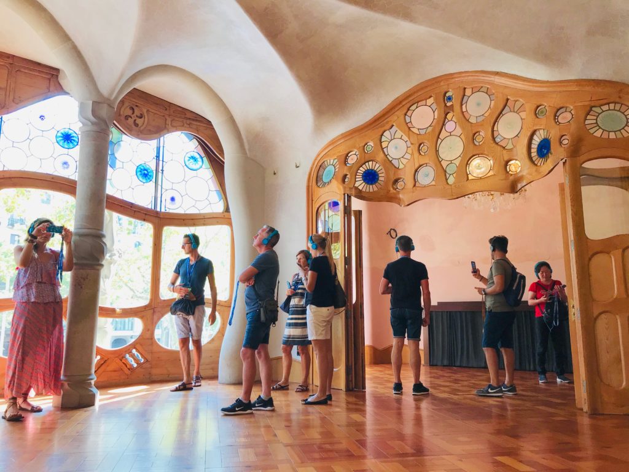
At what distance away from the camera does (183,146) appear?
696 cm

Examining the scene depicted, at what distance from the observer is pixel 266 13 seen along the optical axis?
4.77 meters

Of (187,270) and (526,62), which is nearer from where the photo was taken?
(526,62)

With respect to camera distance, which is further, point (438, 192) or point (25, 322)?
point (438, 192)

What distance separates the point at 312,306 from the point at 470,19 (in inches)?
114

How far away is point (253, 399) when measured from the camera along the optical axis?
4.71 meters

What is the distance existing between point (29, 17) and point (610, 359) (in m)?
5.68

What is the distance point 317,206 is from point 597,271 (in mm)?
3070

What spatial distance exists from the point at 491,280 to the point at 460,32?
7.65 feet

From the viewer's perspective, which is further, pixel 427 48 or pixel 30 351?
pixel 427 48

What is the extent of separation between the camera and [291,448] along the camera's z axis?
2807 millimetres

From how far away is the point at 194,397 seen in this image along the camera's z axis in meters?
4.77

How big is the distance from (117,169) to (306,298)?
324 cm

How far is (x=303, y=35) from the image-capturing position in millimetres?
5105

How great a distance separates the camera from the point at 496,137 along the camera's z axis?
16.1ft

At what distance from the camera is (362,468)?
8.04 ft

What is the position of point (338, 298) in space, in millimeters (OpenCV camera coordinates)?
(213, 567, 4555)

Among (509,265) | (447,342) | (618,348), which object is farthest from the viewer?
(447,342)

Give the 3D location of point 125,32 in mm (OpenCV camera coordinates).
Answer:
(-1792, -1932, 4797)

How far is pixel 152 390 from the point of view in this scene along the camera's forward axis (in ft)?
17.5

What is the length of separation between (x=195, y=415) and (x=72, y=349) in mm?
1371

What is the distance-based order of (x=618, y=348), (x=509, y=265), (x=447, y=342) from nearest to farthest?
1. (x=618, y=348)
2. (x=509, y=265)
3. (x=447, y=342)

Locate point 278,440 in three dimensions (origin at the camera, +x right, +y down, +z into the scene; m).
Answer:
(-0.21, 1.21, 2.98)
